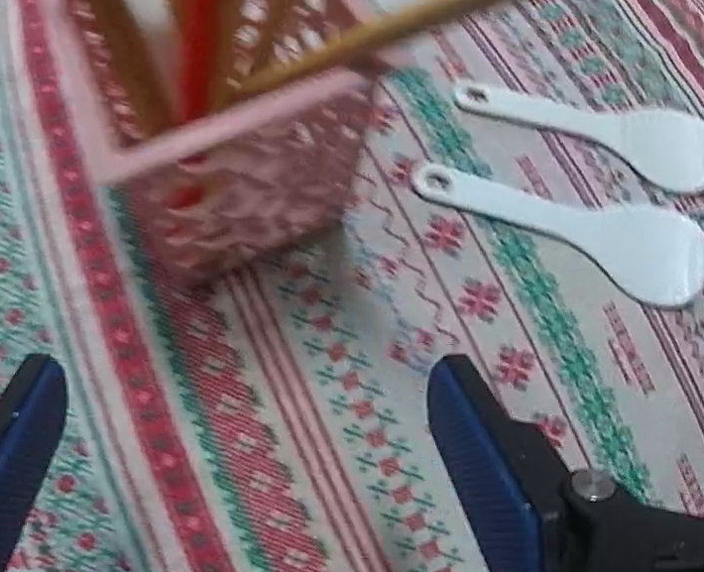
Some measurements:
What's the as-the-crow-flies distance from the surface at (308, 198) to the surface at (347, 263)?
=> About 39 millimetres
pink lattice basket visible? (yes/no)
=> Yes
